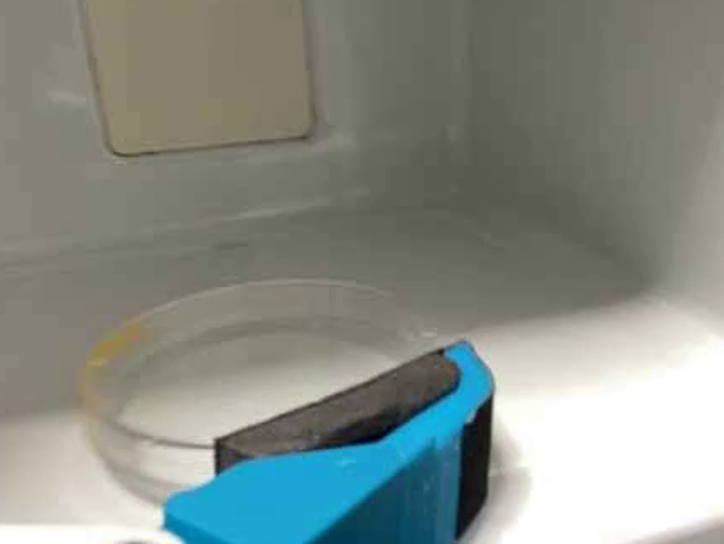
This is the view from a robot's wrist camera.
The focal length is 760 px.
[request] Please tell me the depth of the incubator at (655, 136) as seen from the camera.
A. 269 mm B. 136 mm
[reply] A
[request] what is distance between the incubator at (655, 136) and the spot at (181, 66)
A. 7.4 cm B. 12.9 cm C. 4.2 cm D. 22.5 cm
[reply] D
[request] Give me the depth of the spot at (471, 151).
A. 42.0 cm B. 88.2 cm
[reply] A
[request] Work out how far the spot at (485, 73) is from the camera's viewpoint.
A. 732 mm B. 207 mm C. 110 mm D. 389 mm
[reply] D
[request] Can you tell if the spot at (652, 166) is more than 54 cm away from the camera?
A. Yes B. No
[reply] B
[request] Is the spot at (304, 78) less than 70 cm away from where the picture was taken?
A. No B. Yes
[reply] B
